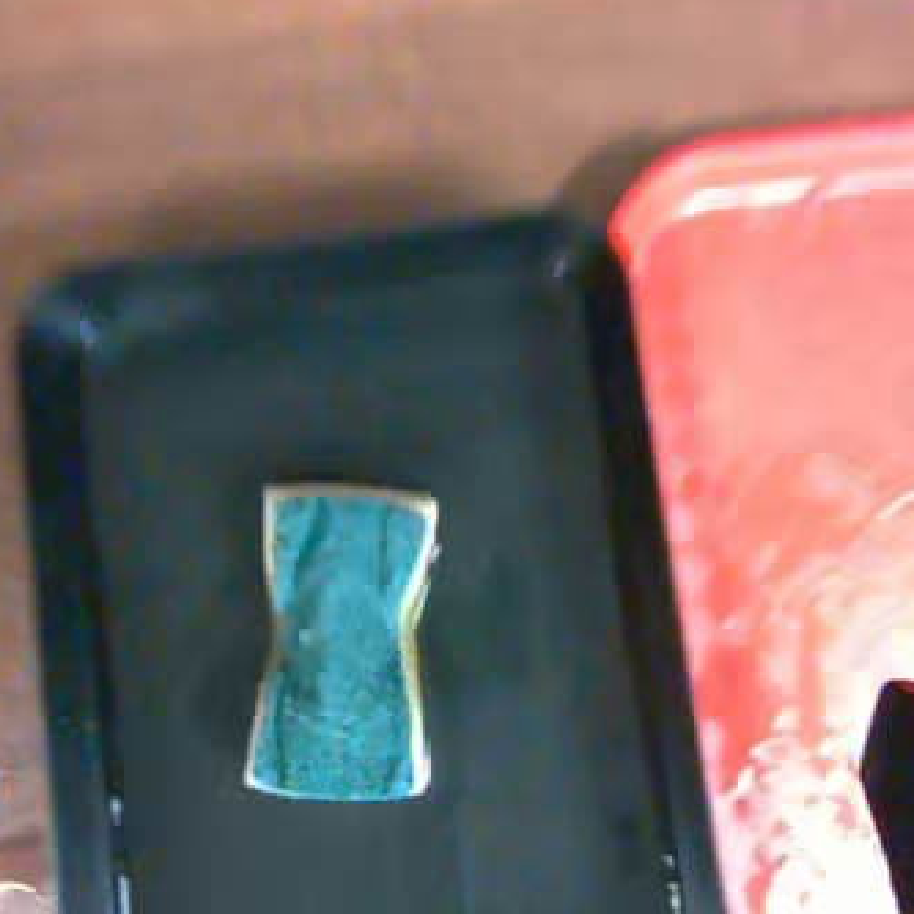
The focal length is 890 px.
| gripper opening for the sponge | 4.6 centimeters. |
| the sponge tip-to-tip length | 9.4 centimeters. |
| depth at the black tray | 30.1 centimeters. |
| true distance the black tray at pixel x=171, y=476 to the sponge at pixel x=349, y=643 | 8.6 centimeters. |
